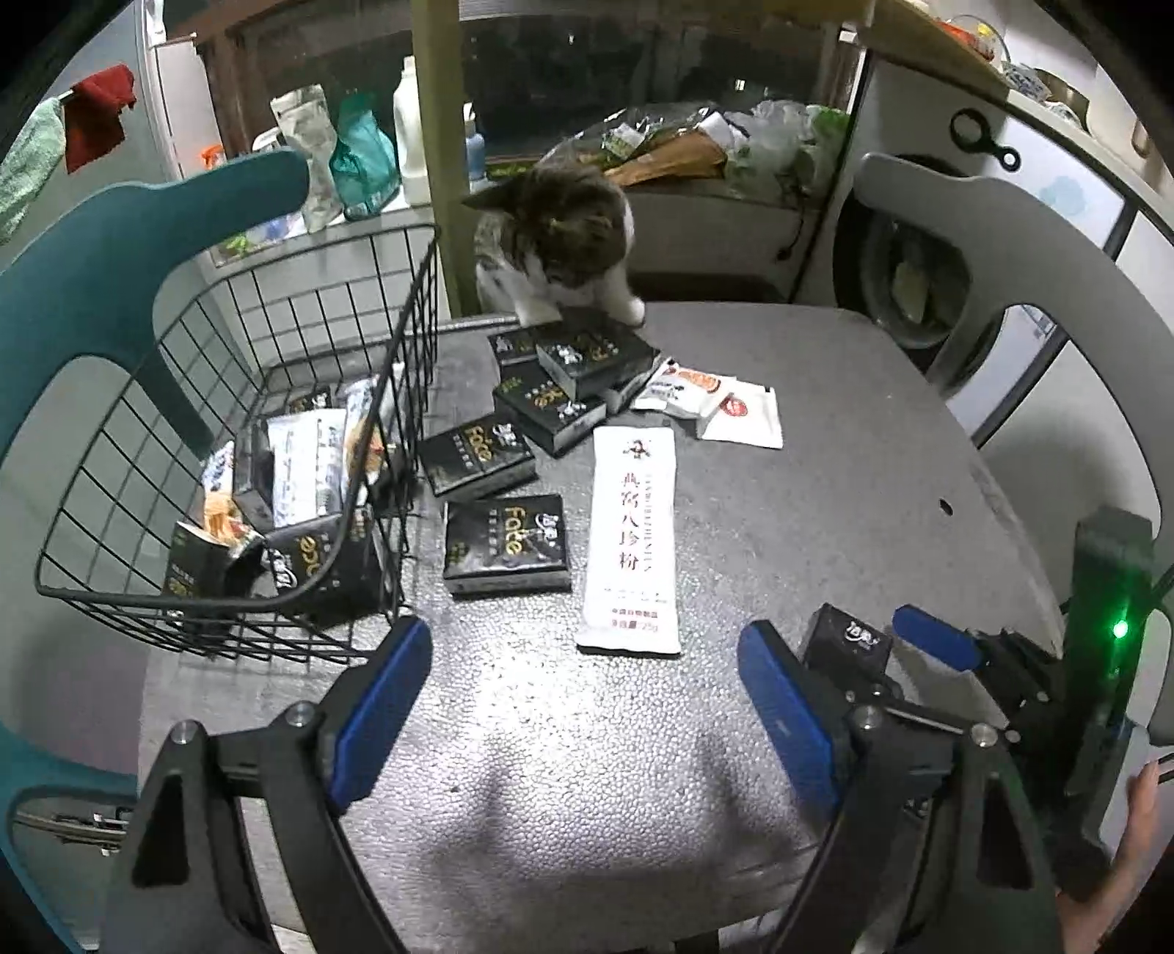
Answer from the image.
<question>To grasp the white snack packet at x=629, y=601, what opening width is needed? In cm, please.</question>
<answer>roughly 4.6 cm</answer>
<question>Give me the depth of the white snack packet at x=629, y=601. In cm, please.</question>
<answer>roughly 22.2 cm</answer>
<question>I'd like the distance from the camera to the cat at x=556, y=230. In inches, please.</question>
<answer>roughly 9.6 in</answer>
